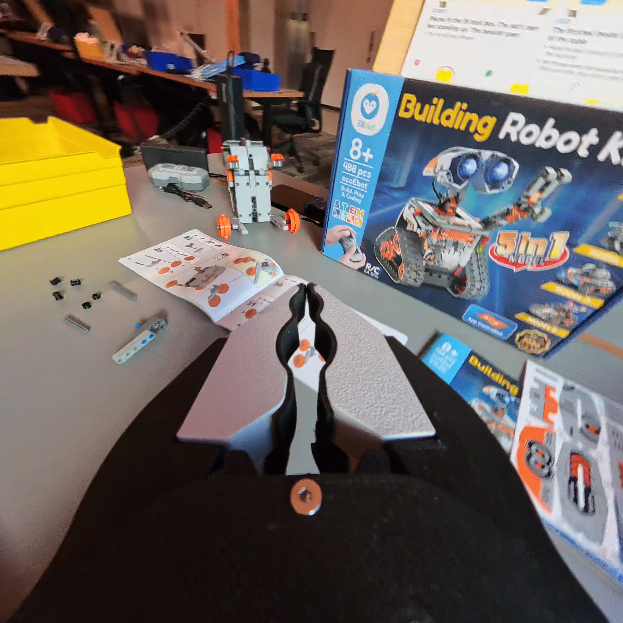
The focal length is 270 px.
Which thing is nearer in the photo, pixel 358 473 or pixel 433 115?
pixel 358 473

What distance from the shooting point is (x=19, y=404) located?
21.5 cm

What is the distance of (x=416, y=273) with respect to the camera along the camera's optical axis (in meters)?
0.350

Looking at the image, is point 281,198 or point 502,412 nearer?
point 502,412

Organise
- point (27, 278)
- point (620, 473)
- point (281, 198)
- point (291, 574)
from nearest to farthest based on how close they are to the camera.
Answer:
point (291, 574) → point (620, 473) → point (27, 278) → point (281, 198)

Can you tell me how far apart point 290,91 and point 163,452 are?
9.376 feet

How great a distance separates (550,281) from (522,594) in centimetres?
31.7

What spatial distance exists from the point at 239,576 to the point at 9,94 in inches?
76.45

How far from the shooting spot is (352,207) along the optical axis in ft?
1.170

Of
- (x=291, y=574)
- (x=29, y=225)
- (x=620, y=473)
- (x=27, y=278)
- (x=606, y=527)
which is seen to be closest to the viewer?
(x=291, y=574)

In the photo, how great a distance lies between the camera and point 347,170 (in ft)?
1.098

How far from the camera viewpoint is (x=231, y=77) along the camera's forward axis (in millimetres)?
550

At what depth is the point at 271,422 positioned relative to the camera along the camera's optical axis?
2.73 inches

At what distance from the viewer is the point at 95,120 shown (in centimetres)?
339.3

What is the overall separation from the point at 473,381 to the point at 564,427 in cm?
8.3

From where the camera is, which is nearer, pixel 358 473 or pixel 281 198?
pixel 358 473

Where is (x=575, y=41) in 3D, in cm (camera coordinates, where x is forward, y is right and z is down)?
(27.4, 27.2, -27.8)

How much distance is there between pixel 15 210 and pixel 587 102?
0.668m

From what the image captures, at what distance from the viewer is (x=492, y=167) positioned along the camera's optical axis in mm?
250

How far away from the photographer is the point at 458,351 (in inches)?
11.98

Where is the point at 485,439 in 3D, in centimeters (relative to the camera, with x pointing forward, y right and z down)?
(6.4, 4.1, 3.0)

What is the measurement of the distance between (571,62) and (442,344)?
1.063 ft

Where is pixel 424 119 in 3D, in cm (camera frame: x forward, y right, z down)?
(26.2, 11.1, -18.9)
